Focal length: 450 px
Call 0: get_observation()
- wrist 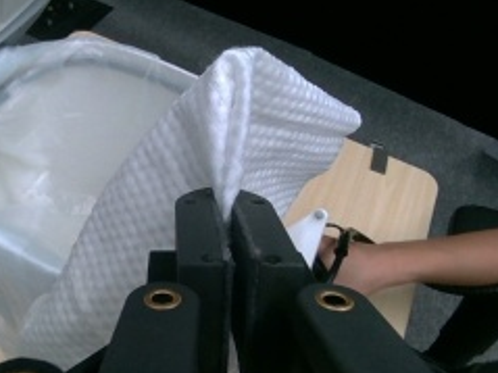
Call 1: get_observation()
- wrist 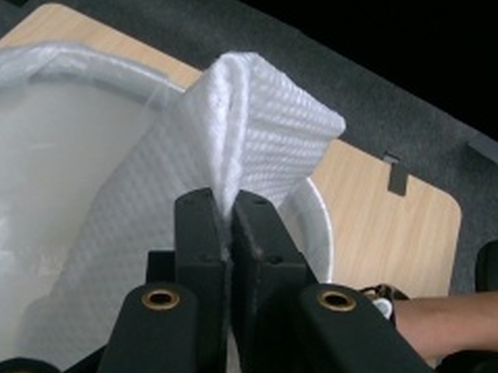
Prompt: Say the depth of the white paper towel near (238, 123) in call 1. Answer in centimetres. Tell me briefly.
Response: The white paper towel near (238, 123) in call 1 sits about 12.2 cm away.

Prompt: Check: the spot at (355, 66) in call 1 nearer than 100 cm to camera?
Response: No.

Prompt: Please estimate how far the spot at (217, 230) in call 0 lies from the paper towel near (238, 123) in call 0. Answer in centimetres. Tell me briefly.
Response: Looks like 3.9 cm.

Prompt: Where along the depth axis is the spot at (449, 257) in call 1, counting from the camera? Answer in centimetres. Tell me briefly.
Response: It's roughly 54.9 cm from the lens.

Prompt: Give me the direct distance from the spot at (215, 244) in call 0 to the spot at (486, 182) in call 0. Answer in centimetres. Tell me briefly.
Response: Around 178.2 cm, point to point.

